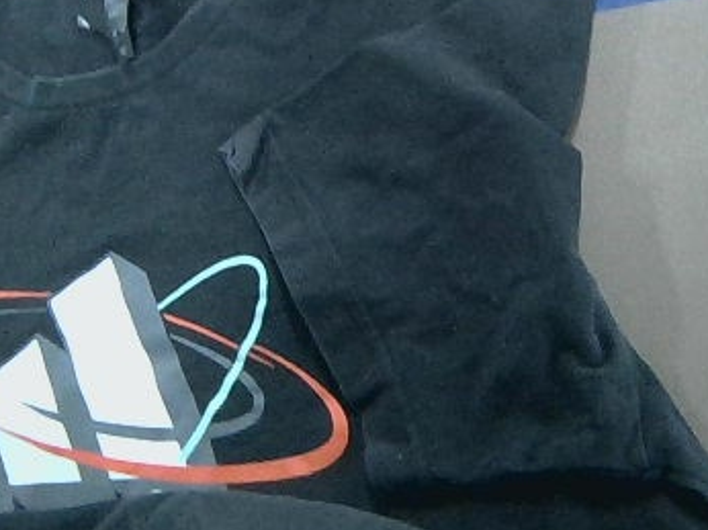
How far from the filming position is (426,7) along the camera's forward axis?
1.394ft

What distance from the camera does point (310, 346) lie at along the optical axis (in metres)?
0.41

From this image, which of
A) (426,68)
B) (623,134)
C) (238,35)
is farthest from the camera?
(238,35)

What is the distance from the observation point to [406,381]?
38.9 cm

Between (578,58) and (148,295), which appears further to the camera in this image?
(148,295)

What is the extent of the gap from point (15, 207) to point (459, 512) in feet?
0.86

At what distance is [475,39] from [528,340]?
0.443 ft

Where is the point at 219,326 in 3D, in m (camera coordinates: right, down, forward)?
(-0.058, 0.026, 0.423)

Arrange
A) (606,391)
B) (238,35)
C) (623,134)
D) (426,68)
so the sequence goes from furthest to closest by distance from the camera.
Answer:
(238,35)
(426,68)
(623,134)
(606,391)

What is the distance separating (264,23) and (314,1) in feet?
0.09

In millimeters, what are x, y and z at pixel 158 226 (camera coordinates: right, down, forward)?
(-89, -18, 445)

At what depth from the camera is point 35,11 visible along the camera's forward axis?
19.68 inches

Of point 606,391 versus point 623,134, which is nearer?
point 606,391

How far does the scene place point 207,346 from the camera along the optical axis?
42.2 centimetres

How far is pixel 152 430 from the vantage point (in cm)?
42.3

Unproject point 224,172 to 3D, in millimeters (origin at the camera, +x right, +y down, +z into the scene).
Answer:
(-59, -43, 440)

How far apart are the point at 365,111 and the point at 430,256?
0.248 ft

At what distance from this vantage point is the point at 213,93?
452 millimetres

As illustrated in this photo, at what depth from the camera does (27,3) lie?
50.3cm

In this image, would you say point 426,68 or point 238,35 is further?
point 238,35

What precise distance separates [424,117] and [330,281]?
82 mm

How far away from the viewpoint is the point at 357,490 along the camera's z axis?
387 mm

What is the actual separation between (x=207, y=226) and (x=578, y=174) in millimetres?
168
